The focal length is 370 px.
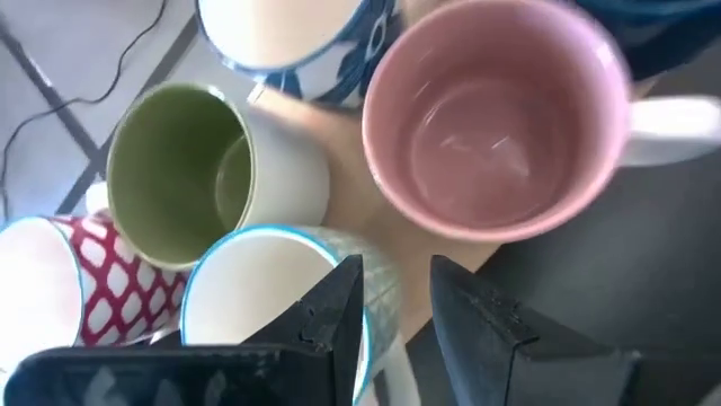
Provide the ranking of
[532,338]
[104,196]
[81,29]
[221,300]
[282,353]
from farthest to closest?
[81,29] > [104,196] > [221,300] > [532,338] > [282,353]

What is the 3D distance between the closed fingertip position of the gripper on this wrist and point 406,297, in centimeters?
12.8

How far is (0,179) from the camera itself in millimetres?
1737

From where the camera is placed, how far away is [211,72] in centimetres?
133.8

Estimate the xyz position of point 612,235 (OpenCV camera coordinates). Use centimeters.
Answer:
(16.1, 1.9, 23.4)

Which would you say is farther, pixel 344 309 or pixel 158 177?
pixel 158 177

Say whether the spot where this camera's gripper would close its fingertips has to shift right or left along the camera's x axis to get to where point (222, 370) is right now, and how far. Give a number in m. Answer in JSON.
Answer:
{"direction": "left", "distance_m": 0.024}

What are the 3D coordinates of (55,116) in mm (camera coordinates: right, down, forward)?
(-1383, -402, 1620)

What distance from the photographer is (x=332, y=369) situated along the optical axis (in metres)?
0.059

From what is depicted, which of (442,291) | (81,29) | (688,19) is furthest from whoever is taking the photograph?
(81,29)

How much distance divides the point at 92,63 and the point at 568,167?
1.962 metres

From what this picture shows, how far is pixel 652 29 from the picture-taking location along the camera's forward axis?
0.135m

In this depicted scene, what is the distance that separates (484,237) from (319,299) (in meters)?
0.081

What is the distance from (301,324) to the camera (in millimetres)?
65

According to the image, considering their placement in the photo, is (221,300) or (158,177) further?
(158,177)

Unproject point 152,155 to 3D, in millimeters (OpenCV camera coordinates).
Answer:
(-121, -29, 208)

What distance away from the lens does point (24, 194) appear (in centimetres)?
167.7

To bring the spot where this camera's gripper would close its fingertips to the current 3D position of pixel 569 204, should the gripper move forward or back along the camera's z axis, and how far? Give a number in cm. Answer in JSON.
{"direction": "forward", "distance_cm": 2.0}

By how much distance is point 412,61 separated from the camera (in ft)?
0.500

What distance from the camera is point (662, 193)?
226 mm

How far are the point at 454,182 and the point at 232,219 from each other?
155 mm

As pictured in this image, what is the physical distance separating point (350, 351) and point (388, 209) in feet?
0.528

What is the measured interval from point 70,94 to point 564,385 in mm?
2103

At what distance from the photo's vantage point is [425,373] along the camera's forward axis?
270 mm

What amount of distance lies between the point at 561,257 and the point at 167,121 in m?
0.259

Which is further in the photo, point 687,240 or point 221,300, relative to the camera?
point 687,240

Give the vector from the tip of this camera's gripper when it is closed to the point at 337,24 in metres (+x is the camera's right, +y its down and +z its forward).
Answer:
(-0.020, -0.086, 0.024)
